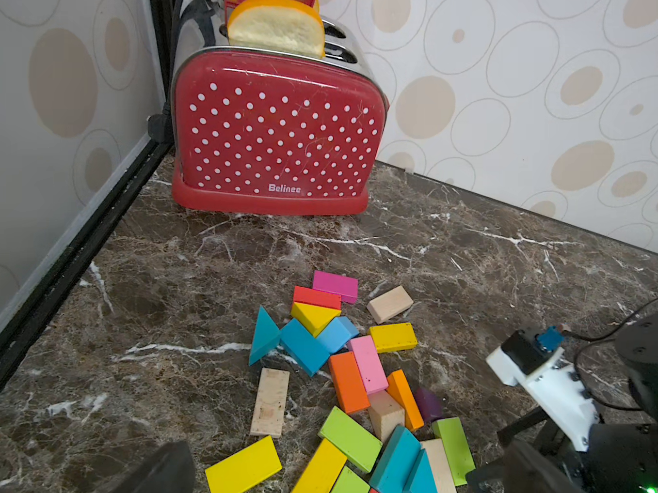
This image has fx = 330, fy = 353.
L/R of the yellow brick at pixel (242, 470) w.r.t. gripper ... left
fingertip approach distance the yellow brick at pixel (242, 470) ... 12.2 cm
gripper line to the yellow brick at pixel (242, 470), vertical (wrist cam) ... down by 18.7 cm
